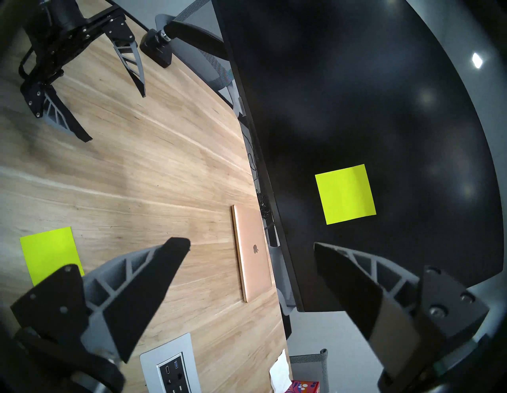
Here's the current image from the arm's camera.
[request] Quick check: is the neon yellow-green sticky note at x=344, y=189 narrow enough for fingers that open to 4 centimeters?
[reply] No.
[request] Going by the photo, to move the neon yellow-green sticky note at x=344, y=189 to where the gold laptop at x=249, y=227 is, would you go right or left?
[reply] left
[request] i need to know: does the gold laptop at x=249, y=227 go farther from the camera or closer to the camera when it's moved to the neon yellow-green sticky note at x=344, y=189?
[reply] closer
